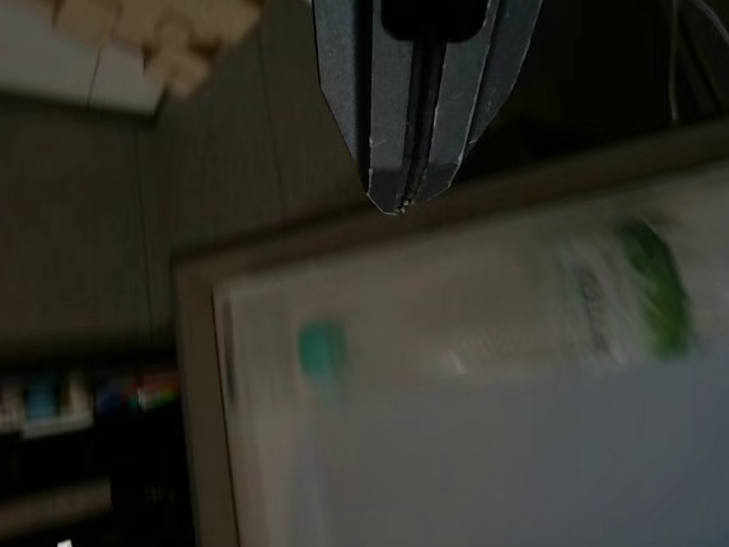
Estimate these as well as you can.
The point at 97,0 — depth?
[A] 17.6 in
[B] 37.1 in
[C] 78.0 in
A
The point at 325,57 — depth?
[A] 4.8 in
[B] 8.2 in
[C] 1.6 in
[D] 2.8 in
D
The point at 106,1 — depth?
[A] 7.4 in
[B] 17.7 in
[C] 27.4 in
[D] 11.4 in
B
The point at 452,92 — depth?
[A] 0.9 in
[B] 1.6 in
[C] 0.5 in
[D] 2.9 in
D
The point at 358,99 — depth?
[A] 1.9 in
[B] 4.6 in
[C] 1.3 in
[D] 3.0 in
D
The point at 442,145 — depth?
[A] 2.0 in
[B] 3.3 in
B
